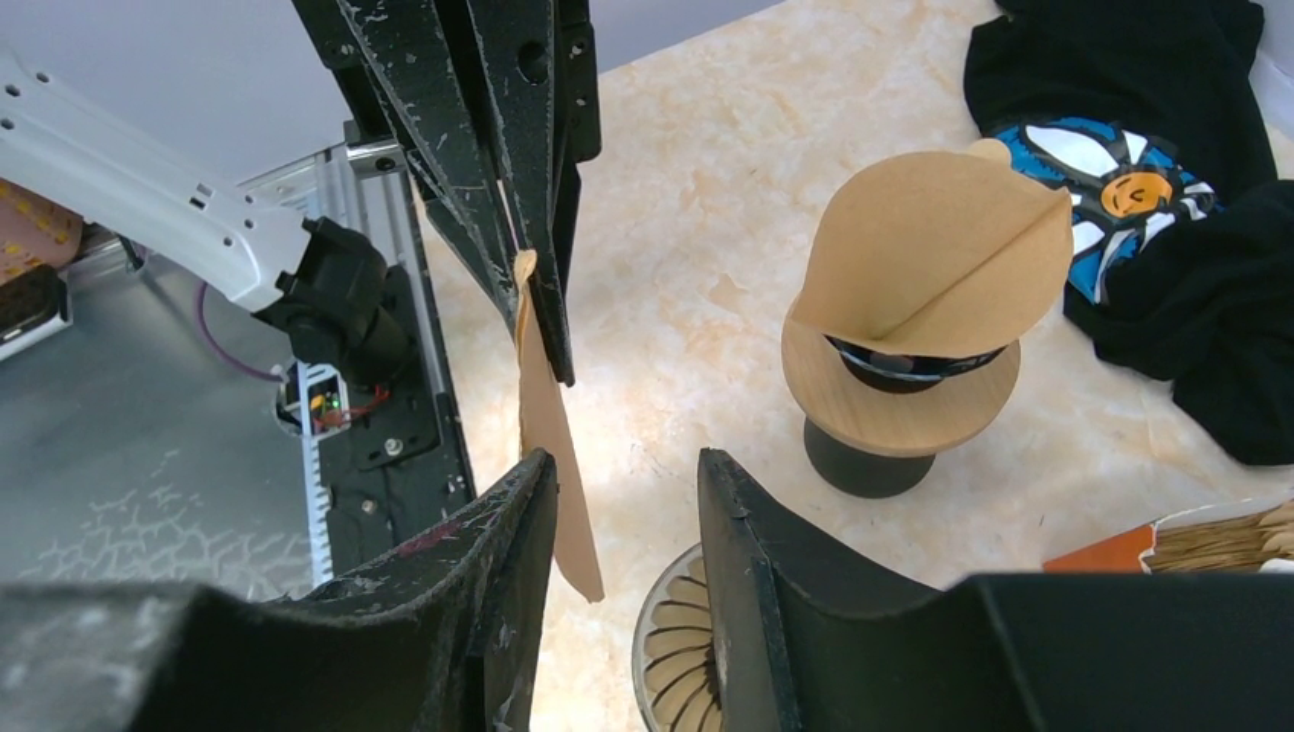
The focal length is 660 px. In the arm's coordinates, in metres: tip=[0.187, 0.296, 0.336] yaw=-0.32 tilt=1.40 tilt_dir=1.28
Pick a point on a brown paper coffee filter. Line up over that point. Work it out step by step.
Brown paper coffee filter: at (940, 252)
Where the gripper would land: (717, 650)
Gap right in the image ≈ 0.125 m
Gap up in the image ≈ 0.147 m
Image right, in the arm's axes = (cos(yaw), sin(yaw)) = (cos(-0.32), sin(-0.32)) = (0.949, -0.315)
Image up, in the arm's axes = (-sin(yaw), cos(yaw)) = (0.315, 0.949)
Move = gap right × image right + gap up × image up = 0.125 × (0.949, -0.315) + 0.147 × (0.315, 0.949) = (0.165, 0.100) m
Target = tip + move = (0.187, 0.296) + (0.165, 0.100) = (0.352, 0.396) m
Distance to move = √(0.165² + 0.100²) = 0.193 m
Lined up before moving (within 0.02 m)? 0.193 ≥ 0.02, so no
